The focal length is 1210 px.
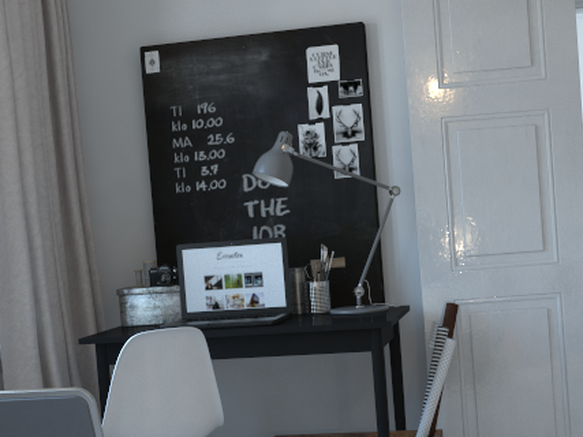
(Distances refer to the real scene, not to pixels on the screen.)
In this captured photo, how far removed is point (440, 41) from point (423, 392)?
1.42 metres

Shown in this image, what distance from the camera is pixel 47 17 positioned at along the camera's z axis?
494 cm

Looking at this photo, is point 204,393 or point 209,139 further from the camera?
point 209,139

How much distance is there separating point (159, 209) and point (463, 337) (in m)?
1.38

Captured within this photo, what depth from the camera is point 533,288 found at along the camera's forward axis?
15.6ft

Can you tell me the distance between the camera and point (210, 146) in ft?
16.6

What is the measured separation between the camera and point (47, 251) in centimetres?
467

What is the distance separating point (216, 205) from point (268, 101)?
481 mm

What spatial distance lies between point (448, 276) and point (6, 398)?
2405mm

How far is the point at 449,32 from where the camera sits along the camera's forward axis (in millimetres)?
4785

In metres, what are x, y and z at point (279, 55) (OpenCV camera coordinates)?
(-0.05, -0.67, 5.01)

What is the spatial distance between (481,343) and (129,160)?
1.68 m

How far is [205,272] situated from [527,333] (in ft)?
4.23

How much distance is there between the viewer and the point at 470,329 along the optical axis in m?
4.79

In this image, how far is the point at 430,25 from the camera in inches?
188

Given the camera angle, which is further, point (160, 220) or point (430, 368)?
point (160, 220)

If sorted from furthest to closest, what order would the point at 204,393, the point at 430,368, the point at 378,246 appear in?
the point at 378,246 → the point at 430,368 → the point at 204,393

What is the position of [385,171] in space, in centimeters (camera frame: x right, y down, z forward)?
(38, -19, 499)

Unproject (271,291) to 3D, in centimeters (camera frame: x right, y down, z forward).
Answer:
(-8, 28, 469)

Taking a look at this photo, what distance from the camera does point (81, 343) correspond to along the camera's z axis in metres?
4.43

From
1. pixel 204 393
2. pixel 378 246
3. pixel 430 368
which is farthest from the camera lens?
pixel 378 246

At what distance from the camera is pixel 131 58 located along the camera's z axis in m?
5.19

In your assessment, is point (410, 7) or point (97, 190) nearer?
point (410, 7)
